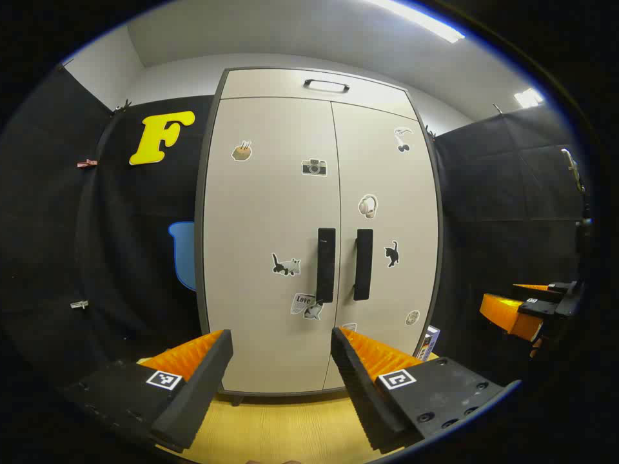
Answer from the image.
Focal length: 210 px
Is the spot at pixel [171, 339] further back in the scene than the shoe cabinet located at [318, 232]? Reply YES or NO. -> YES
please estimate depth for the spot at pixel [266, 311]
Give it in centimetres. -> 35.2 cm
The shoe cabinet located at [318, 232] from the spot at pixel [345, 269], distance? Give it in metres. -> 0.103 m
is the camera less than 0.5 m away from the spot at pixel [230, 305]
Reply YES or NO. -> YES
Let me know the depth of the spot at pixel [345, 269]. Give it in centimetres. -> 37.6 cm
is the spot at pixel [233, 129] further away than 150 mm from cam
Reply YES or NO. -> YES
